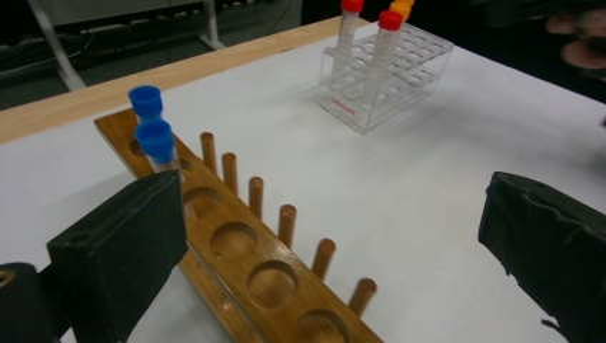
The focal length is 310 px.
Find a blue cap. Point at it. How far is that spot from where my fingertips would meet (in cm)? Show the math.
Where the fingertips would meet: pixel (329, 192), depth ~ 11.4 cm
Blue cap: pixel (143, 96), depth ~ 16.7 cm
Forward = object depth - fingertip depth = 16.7 - 11.4 = 5.3 cm
Right of the fingertips ~ -9.6 cm
Down from the fingertips ~ -4.8 cm
Distance = sqrt(forward**2 + right**2 + down**2) = sqrt(5.3**2 + (-9.6)**2 + (-4.8)**2) = 12.0 cm
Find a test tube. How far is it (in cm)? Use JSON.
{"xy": [352, 16], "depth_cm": 31.1}
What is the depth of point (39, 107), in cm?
37.2
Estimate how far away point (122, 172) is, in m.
0.29
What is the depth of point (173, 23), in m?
1.99
